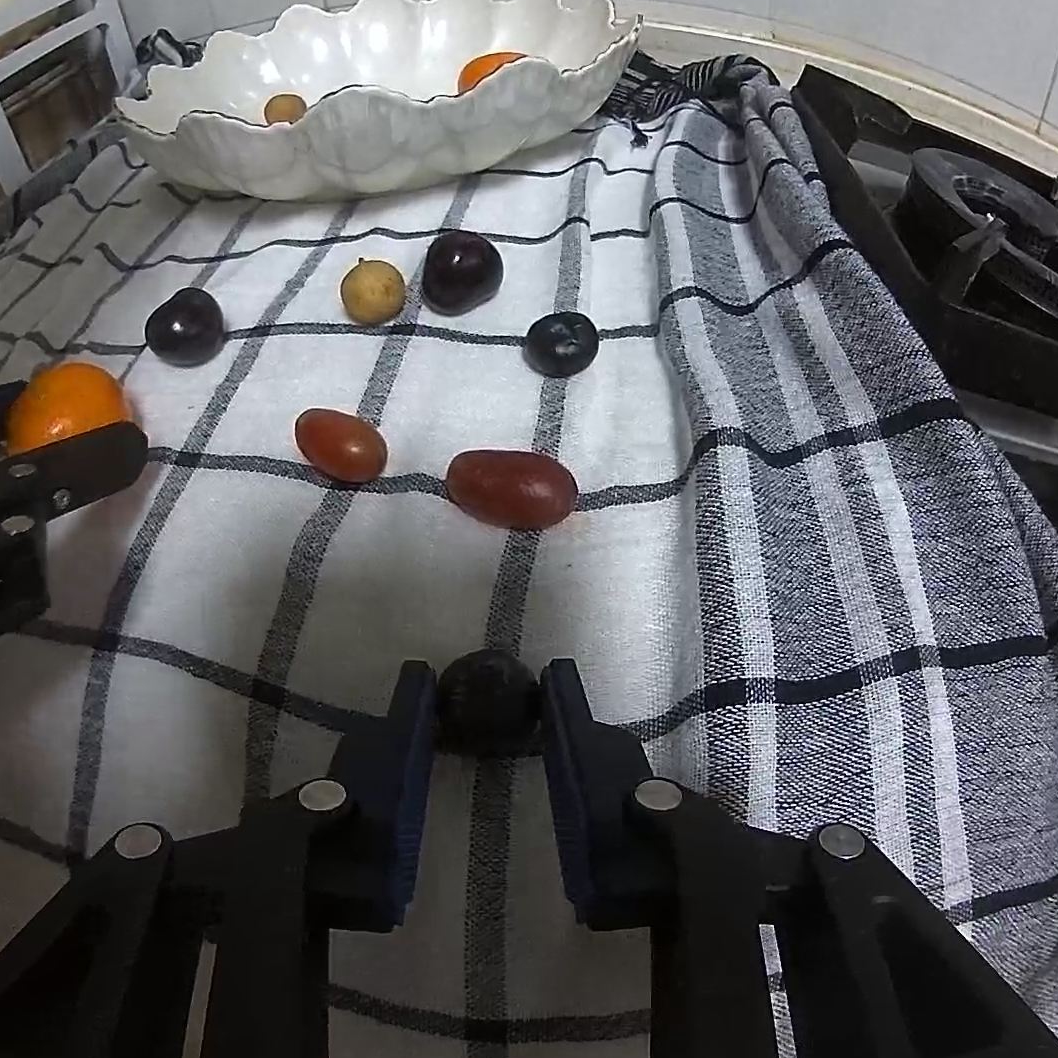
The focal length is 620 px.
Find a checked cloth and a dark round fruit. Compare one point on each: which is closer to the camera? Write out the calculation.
Checked cloth: at (830, 611), depth ≈ 12.7 cm
Dark round fruit: at (464, 268), depth ≈ 19.0 cm
Compare the depths: 12.7 < 19.0
Closer to the camera: checked cloth
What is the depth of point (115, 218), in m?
0.288
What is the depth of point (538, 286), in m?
0.208
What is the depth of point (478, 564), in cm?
15.1
